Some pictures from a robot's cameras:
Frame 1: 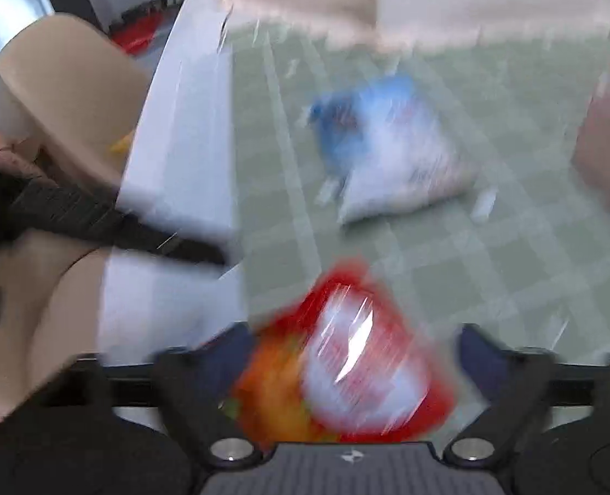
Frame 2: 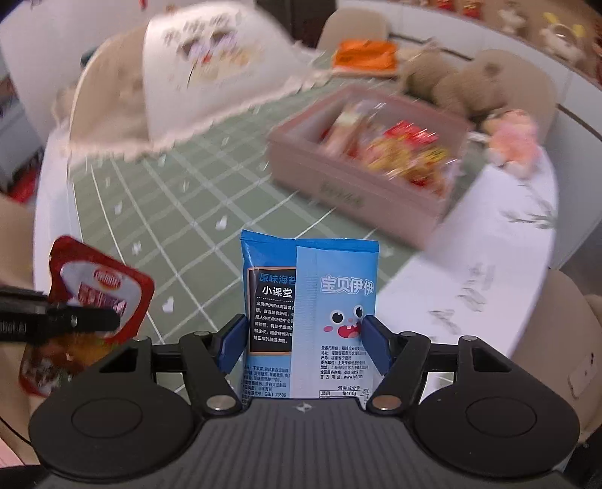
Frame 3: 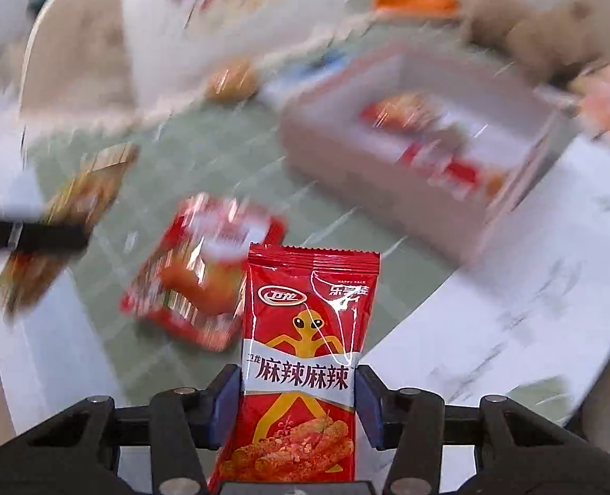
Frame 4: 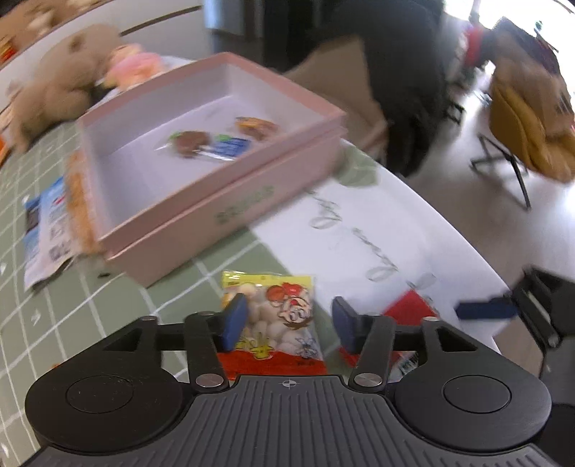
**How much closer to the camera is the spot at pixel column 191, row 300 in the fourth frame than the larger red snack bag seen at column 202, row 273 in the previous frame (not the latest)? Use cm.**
11.9

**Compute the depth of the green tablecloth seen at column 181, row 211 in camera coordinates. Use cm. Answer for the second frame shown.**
32.9

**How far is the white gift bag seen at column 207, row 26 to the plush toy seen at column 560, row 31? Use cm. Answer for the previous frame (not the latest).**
50.2

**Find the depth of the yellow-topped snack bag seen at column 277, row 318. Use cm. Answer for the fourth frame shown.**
14.6

